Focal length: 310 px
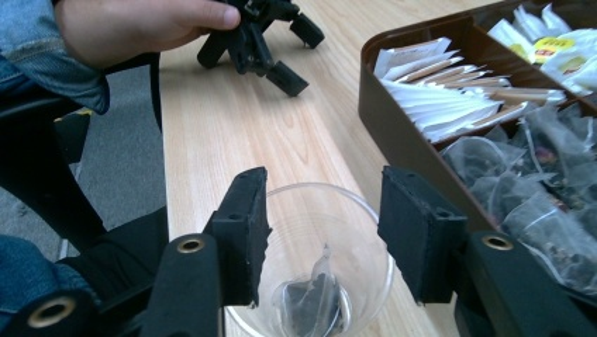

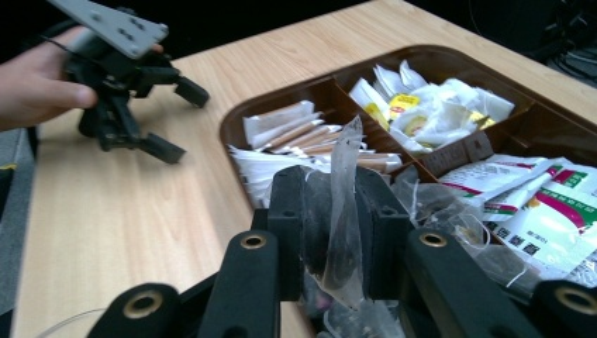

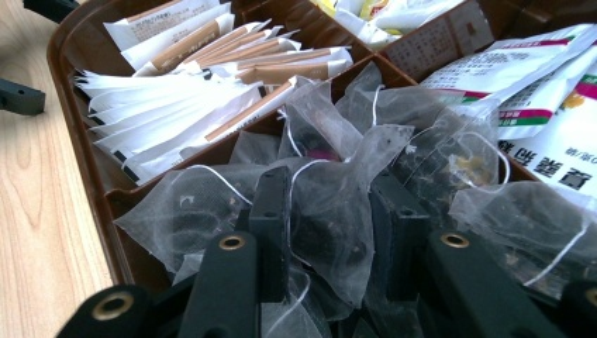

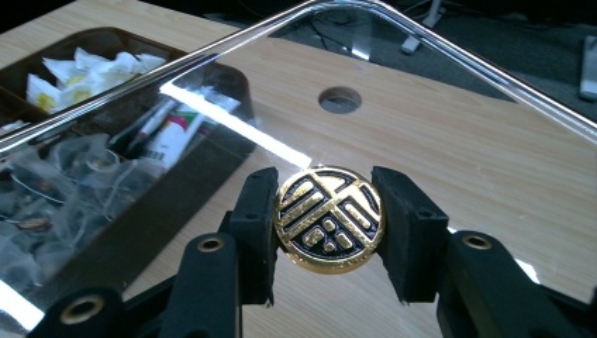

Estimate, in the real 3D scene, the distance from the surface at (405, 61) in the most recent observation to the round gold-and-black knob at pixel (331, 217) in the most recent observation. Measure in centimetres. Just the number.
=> 164.7
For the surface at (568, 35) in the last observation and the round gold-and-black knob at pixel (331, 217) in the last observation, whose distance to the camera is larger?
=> surface at (568, 35) in the last observation
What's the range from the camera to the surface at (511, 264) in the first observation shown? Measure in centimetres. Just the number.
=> 6.0
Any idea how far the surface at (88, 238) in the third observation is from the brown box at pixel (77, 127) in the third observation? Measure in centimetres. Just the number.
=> 7.4
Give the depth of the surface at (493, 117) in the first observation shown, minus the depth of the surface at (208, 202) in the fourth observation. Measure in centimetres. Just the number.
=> -6.2
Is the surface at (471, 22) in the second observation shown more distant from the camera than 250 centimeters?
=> no
